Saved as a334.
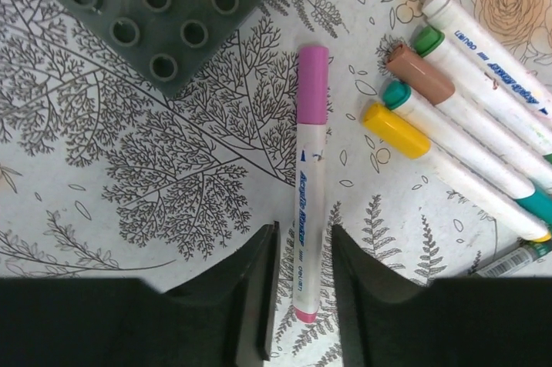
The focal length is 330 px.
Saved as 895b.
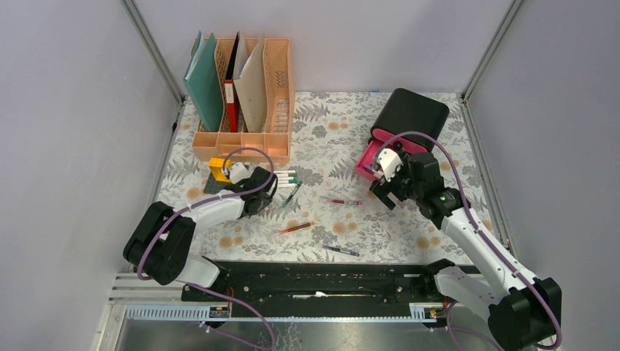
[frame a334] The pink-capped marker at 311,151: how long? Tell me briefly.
Somewhere around 12.4 cm.

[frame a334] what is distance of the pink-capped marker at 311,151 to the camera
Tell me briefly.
Approximately 13.9 cm.

